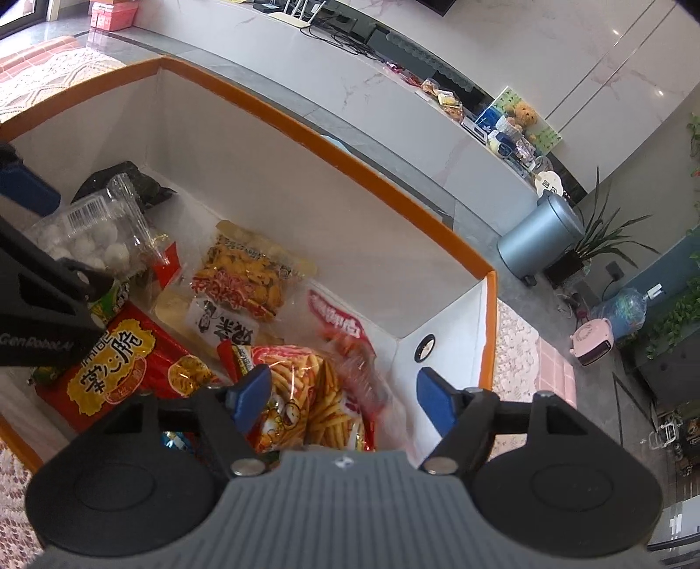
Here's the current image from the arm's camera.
nearer to lens (the yellow snack pack seen at (x=245, y=272) / the spot at (x=213, y=54)) - the yellow snack pack seen at (x=245, y=272)
nearer the camera, the grey bin seen at (x=538, y=236) or the red bag seen at (x=114, y=363) - the red bag
measured distance the grey bin seen at (x=538, y=236) to the red bag seen at (x=114, y=363) - 149 cm
the spot at (x=432, y=358) z-depth - 21 cm
distance from camera to the spot at (x=524, y=356) - 38 cm
depth to the spot at (x=302, y=99) - 132 cm
